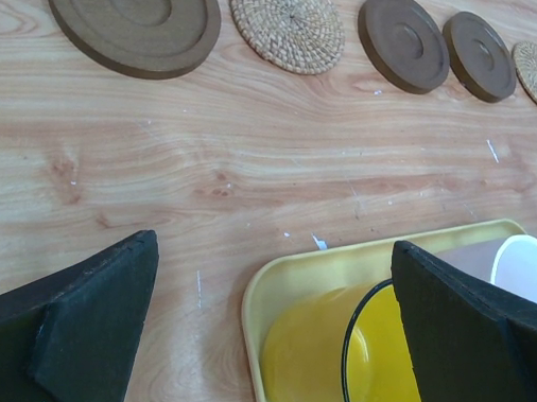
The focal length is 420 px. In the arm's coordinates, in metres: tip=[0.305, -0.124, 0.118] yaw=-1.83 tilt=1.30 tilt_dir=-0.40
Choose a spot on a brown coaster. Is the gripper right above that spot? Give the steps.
Brown coaster: pixel (133, 2)
Going straight down, the gripper lands at: (187, 289)
Offset right in the image: about -0.061 m
Offset up in the image: about 0.177 m
Image right, in the arm's axes = (cos(yaw), sin(yaw)) = (cos(-1.83), sin(-1.83)) = (-0.256, -0.967)
Image up, in the arm's axes = (-sin(yaw), cos(yaw)) = (0.967, -0.256)
Move = offset right * image right + offset up * image up = -0.061 * (-0.256, -0.967) + 0.177 * (0.967, -0.256) = (0.187, 0.014) m
Target = tip + move = (0.305, -0.124) + (0.187, 0.014) = (0.492, -0.110) m
Distance to move = sqrt(0.187^2 + 0.014^2) = 0.188 m
Lined up (within 0.02 m)? 0.188 >= 0.02, so no
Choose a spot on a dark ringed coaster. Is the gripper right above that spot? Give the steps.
Dark ringed coaster: pixel (482, 63)
Going straight down, the gripper lands at: (187, 289)
Offset right in the image: about 0.297 m
Offset up in the image: about 0.275 m
Image right, in the arm's axes = (cos(yaw), sin(yaw)) = (cos(-1.83), sin(-1.83)) = (-0.256, -0.967)
Image up, in the arm's axes = (-sin(yaw), cos(yaw)) = (0.967, -0.256)
Move = offset right * image right + offset up * image up = 0.297 * (-0.256, -0.967) + 0.275 * (0.967, -0.256) = (0.190, -0.358) m
Target = tip + move = (0.305, -0.124) + (0.190, -0.358) = (0.495, -0.482) m
Distance to move = sqrt(0.190^2 + (-0.358)^2) = 0.405 m
Lined up (within 0.02 m)? 0.405 >= 0.02, so no
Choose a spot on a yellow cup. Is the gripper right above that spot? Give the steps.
Yellow cup: pixel (338, 376)
Going straight down, the gripper lands at: (187, 289)
Offset right in the image: about 0.046 m
Offset up in the image: about -0.044 m
Image right, in the arm's axes = (cos(yaw), sin(yaw)) = (cos(-1.83), sin(-1.83)) = (-0.256, -0.967)
Image up, in the arm's axes = (-sin(yaw), cos(yaw)) = (0.967, -0.256)
Move = offset right * image right + offset up * image up = 0.046 * (-0.256, -0.967) + (-0.044) * (0.967, -0.256) = (-0.054, -0.033) m
Target = tip + move = (0.305, -0.124) + (-0.054, -0.033) = (0.251, -0.157) m
Distance to move = sqrt((-0.054)^2 + (-0.033)^2) = 0.063 m
Lined up (within 0.02 m)? 0.063 >= 0.02, so no
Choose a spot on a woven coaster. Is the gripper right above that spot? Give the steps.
Woven coaster: pixel (286, 16)
Going straight down, the gripper lands at: (187, 289)
Offset right in the image: about 0.052 m
Offset up in the image: about 0.222 m
Image right, in the arm's axes = (cos(yaw), sin(yaw)) = (cos(-1.83), sin(-1.83)) = (-0.256, -0.967)
Image up, in the arm's axes = (-sin(yaw), cos(yaw)) = (0.967, -0.256)
Move = offset right * image right + offset up * image up = 0.052 * (-0.256, -0.967) + 0.222 * (0.967, -0.256) = (0.201, -0.107) m
Target = tip + move = (0.305, -0.124) + (0.201, -0.107) = (0.506, -0.231) m
Distance to move = sqrt(0.201^2 + (-0.107)^2) = 0.228 m
Lined up (within 0.02 m)? 0.228 >= 0.02, so no
